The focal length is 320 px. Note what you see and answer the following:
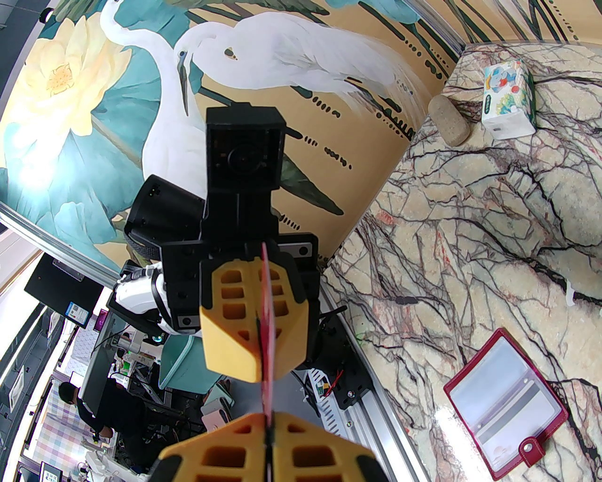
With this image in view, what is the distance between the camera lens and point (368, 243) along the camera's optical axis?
2.023ft

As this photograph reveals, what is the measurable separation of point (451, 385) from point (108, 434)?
295.5cm

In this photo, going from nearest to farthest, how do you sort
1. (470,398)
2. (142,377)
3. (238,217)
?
(238,217) → (470,398) → (142,377)

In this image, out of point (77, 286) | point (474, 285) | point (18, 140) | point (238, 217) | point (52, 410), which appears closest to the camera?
point (238, 217)

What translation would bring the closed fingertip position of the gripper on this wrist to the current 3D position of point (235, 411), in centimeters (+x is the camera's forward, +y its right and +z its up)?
(65.3, -9.8, -39.1)

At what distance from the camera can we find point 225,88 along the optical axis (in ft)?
1.986

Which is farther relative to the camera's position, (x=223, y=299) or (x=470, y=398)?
(x=470, y=398)

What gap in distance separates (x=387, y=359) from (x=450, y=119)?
435 millimetres

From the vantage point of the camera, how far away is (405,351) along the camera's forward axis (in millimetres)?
408

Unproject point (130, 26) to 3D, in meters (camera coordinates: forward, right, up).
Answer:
(0.510, -0.311, 0.480)

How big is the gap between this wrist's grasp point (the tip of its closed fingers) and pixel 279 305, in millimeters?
63

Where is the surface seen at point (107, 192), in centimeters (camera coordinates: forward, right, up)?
(65.5, -38.0, 11.8)

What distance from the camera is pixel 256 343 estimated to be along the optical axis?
130mm

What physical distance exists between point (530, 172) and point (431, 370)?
312 millimetres

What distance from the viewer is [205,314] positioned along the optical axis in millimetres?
139

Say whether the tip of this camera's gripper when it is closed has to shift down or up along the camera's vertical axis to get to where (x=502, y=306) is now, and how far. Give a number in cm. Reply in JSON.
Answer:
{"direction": "down", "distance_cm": 2.7}

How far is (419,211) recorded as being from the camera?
1.696 feet

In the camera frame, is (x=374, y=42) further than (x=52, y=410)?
No

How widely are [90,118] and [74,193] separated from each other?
0.606 feet

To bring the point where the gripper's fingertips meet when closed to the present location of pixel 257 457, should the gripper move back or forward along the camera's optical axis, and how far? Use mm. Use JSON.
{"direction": "back", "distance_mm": 30}

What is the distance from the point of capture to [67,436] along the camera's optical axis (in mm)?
2394

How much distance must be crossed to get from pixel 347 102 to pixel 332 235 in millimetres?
322

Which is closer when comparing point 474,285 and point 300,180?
point 474,285

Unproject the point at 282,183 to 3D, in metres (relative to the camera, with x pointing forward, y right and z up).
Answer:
(0.708, 0.025, 0.135)

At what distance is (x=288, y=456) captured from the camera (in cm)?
6.1

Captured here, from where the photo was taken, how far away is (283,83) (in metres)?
0.618

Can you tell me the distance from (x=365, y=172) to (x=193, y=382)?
788mm
